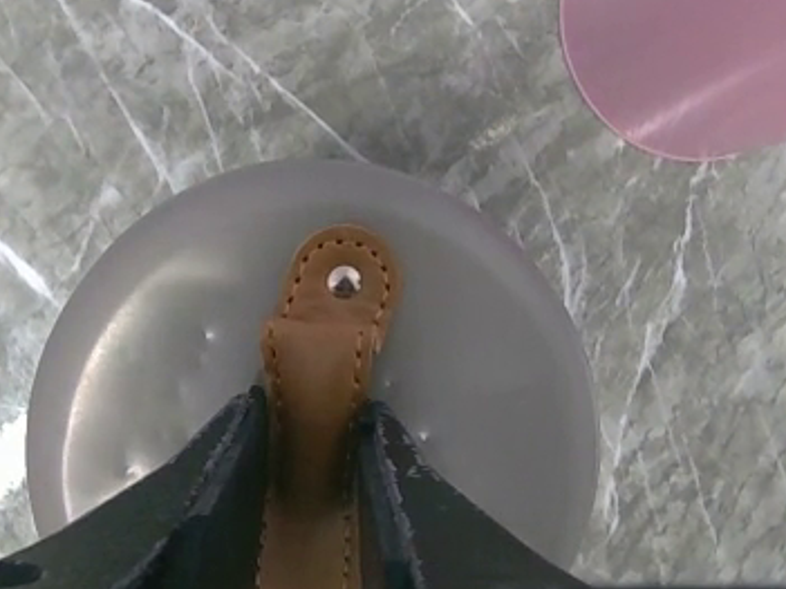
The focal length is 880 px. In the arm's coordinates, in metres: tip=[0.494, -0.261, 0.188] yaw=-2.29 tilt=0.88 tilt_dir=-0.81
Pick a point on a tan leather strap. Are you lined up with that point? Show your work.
Tan leather strap: at (334, 294)
Where the gripper would land if it went straight down: (311, 416)
Offset right in the picture ≈ 0.003 m
Offset up in the picture ≈ 0.021 m
Picture right, in the arm's axes = (cos(yaw), sin(yaw)) = (cos(-2.29), sin(-2.29)) = (-0.659, -0.752)
Picture up, in the arm's axes = (-sin(yaw), cos(yaw)) = (0.752, -0.659)
Move = offset right × picture right + offset up × picture up = 0.003 × (-0.659, -0.752) + 0.021 × (0.752, -0.659) = (0.014, -0.016) m
Target = tip + move = (0.494, -0.261) + (0.014, -0.016) = (0.508, -0.277) m
Distance to move = √(0.014² + (-0.016)²) = 0.021 m
Lined up (within 0.02 m)? 0.021 ≥ 0.02, so no
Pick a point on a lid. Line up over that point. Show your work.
Lid: at (496, 419)
Where the gripper would land if it went straight down: (311, 416)
Offset right in the picture ≈ 0.033 m
Offset up in the picture ≈ -0.001 m
Picture right, in the arm's axes = (cos(yaw), sin(yaw)) = (cos(-2.29), sin(-2.29)) = (-0.659, -0.752)
Picture up, in the arm's axes = (-sin(yaw), cos(yaw)) = (0.752, -0.659)
Move = offset right × picture right + offset up × picture up = 0.033 × (-0.659, -0.752) + (-0.001) × (0.752, -0.659) = (-0.022, -0.024) m
Target = tip + move = (0.494, -0.261) + (-0.022, -0.024) = (0.472, -0.285) m
Distance to move = √((-0.022)² + (-0.024)²) = 0.033 m
Lined up to begin with (within 0.02 m)? 0.033 ≥ 0.02, so no
